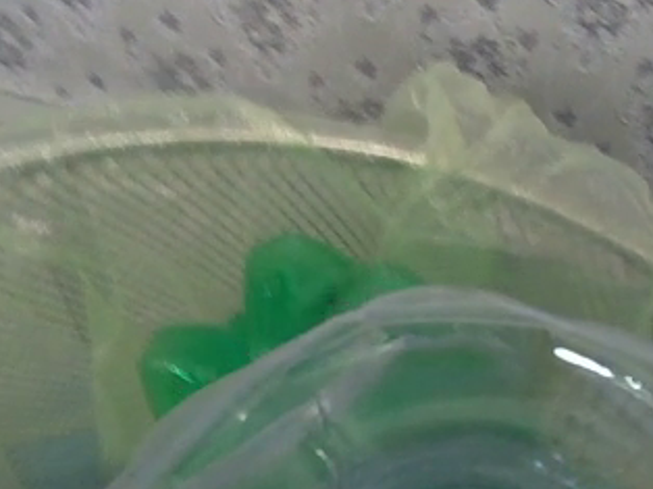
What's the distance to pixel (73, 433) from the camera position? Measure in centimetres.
21.7 cm
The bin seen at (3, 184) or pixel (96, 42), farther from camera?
pixel (96, 42)
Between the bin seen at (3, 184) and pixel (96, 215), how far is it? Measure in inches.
0.7 in
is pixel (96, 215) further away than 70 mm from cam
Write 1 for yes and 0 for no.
1
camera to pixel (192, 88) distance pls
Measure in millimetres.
517 mm
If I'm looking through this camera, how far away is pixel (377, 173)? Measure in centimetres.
16.2 cm
